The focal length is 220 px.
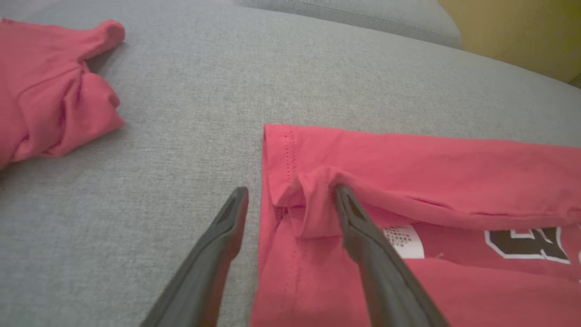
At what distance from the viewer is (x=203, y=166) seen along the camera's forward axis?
138 mm

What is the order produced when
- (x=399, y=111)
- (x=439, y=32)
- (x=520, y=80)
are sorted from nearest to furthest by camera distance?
(x=399, y=111) → (x=520, y=80) → (x=439, y=32)

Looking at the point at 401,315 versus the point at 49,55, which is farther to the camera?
the point at 49,55

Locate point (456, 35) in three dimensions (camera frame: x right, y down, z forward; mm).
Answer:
(417, -347, 534)

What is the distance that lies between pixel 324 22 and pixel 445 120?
218 millimetres

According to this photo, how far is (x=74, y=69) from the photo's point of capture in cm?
12.1

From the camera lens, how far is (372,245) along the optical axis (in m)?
0.07

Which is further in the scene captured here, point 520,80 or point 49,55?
point 520,80

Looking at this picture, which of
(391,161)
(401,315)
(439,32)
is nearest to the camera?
(401,315)

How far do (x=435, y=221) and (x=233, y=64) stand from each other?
196 mm

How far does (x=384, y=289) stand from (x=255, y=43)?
0.24 metres

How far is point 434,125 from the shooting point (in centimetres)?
19.8

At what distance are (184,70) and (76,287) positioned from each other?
16.5cm

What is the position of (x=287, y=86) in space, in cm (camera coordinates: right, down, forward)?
(-0.3, -7.6, 19.2)

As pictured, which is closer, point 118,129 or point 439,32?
point 118,129

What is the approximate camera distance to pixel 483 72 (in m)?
0.29

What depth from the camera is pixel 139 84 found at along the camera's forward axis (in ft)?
0.55

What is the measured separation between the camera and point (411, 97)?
0.708 ft

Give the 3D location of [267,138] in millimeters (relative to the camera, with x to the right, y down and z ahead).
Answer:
(-15, -22, 138)

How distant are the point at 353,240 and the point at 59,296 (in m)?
0.13

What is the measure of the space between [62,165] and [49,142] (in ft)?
0.05

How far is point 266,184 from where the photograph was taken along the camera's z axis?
13.7 centimetres

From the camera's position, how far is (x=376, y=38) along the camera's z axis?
29.5 centimetres
